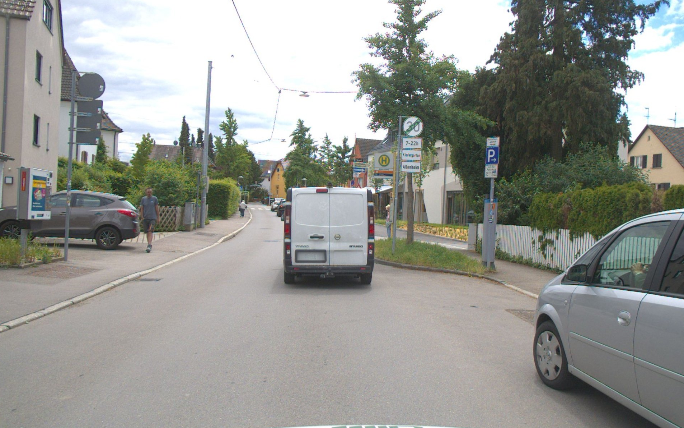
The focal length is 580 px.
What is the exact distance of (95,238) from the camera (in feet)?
58.8

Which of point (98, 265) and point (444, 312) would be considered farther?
point (98, 265)

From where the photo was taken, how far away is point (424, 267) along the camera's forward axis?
49.9 feet

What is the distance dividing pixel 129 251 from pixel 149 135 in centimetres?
1642

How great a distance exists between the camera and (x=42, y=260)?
12621 millimetres

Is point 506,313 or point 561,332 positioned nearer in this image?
point 561,332

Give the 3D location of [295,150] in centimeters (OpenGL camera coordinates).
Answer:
(-643, 836, -7970)

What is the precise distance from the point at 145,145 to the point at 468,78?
2041 centimetres

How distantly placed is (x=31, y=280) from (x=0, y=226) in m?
7.84

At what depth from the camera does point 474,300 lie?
10.3 m

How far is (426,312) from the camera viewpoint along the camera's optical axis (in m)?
8.88

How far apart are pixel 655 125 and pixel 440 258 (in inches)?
2066

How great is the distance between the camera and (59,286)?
10373 mm

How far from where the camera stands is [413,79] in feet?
57.1

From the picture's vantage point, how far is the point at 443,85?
17.6 m

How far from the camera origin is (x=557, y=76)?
19.1 meters

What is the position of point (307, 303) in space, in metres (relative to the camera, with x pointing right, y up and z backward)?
(-0.58, -1.42, -9.66)

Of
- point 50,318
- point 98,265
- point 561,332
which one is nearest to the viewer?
point 561,332

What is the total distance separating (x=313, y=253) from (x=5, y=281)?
551 centimetres

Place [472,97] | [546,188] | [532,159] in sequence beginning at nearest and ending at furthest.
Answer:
[546,188] < [532,159] < [472,97]

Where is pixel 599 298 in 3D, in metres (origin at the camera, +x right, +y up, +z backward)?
(1.98, -0.62, -4.44)

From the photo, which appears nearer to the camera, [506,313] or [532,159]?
[506,313]

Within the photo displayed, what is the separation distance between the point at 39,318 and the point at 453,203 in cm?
4038
